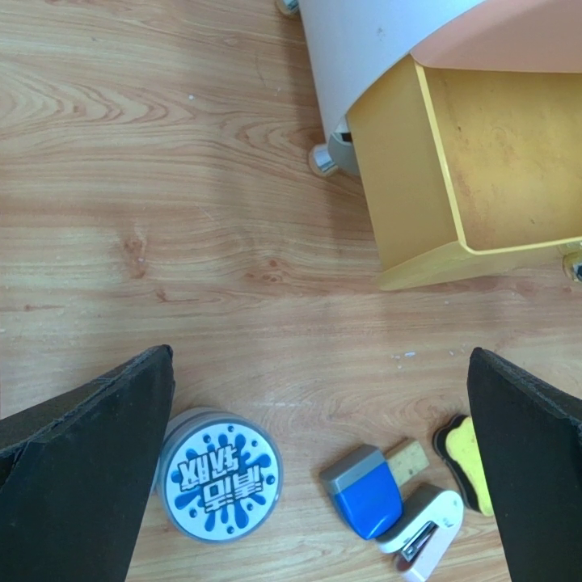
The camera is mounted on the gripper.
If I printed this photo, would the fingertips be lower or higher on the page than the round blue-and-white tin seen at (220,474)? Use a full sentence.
In the photo, the fingertips appear higher than the round blue-and-white tin seen at (220,474).

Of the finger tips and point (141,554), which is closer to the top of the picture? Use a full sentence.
The finger tips are nearer the top of the picture than point (141,554).

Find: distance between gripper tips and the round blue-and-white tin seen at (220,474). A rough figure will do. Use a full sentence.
The Euclidean distance from the gripper fingertips to the round blue-and-white tin is 15 cm.

